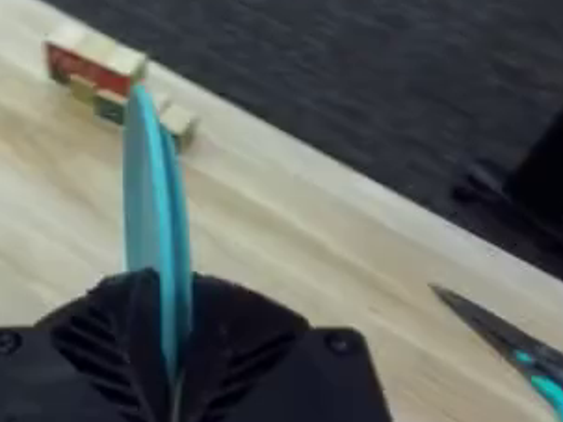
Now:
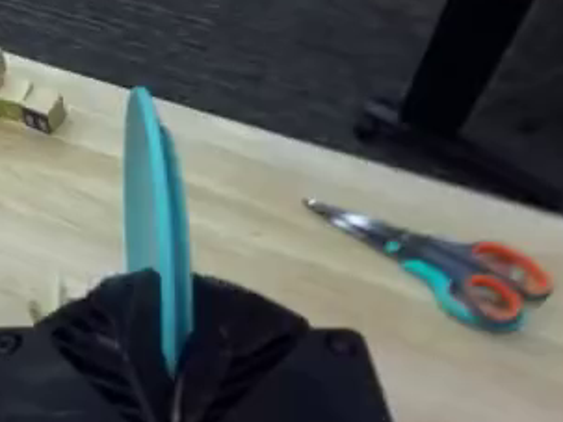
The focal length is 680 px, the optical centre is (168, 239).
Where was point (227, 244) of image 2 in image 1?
[340, 314]
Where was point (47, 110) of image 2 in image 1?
[179, 129]
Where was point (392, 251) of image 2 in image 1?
[523, 363]
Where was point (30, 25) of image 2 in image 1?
[143, 15]
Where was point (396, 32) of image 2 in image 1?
[516, 96]
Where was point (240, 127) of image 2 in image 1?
[374, 187]
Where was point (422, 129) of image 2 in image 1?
[526, 204]
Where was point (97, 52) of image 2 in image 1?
[204, 56]
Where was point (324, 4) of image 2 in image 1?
[445, 52]
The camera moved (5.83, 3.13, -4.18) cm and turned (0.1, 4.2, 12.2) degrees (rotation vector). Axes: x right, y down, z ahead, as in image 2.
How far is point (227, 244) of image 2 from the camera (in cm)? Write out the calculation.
Match in image 1: (340, 314)
Lens distortion: small
Without the rotation = (340, 314) rotated by (-0.1, -4.2, -12.2) degrees = (300, 282)
Parallax in x = 300 - 227 = 73 px
Pixels from centre = 300 - 168 = 132 px
Depth = (focal length · move right - pixels from centre · move ahead) / parallax = (680 · 5.83 - 132 · (-4.18)) / 73 = (3964.4 - (-551.76)) / 73 = 4516.16 / 73 = 61.9 cm
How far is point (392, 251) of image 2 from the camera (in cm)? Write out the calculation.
Match in image 1: (523, 363)
Lens distortion: small
Without the rotation = (523, 363) rotated by (-0.1, -4.2, -12.2) degrees = (480, 290)
Parallax in x = 480 - 392 = 88 px
Pixels from centre = 480 - 168 = 312 px
Depth = (focal length · move right - pixels from centre · move ahead) / parallax = (680 · 5.83 - 312 · (-4.18)) / 88 = (3964.4 - (-1304.16)) / 88 = 5268.56 / 88 = 59.9 cm
